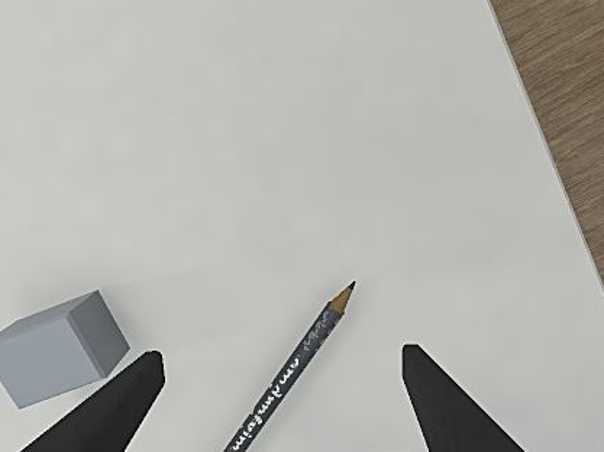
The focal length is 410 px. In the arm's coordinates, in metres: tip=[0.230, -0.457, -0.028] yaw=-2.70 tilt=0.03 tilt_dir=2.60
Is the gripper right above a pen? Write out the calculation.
Pen: pixel (288, 375)
Where the gripper would land: (289, 305)
Offset right in the image ≈ -0.001 m
Offset up in the image ≈ -0.027 m
Image right, in the arm's axes = (cos(yaw), sin(yaw)) = (cos(-2.70), sin(-2.70)) = (-0.904, -0.427)
Image up, in the arm's axes = (-sin(yaw), cos(yaw)) = (0.427, -0.904)
Move = offset right × image right + offset up × image up = -0.001 × (-0.904, -0.427) + (-0.027) × (0.427, -0.904) = (-0.011, 0.025) m
New position = tip + move = (0.230, -0.457) + (-0.011, 0.025) = (0.219, -0.432) m
Length of the move = √((-0.011)² + 0.025²) = 0.027 m
Lined up (within 0.02 m)? 0.027 ≥ 0.02, so no
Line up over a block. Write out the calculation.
Block: pixel (57, 349)
Where the gripper would land: (289, 305)
Offset right in the image ≈ -0.081 m
Offset up in the image ≈ -0.004 m
Image right, in the arm's axes = (cos(yaw), sin(yaw)) = (cos(-2.70), sin(-2.70)) = (-0.904, -0.427)
Image up, in the arm's axes = (-sin(yaw), cos(yaw)) = (0.427, -0.904)
Move = offset right × image right + offset up × image up = -0.081 × (-0.904, -0.427) + (-0.004) × (0.427, -0.904) = (0.072, 0.038) m
New position = tip + move = (0.230, -0.457) + (0.072, 0.038) = (0.302, -0.419) m
Length of the move = √(0.072² + 0.038²) = 0.081 m
Lined up before moving (within 0.02 m)? 0.081 ≥ 0.02, so no
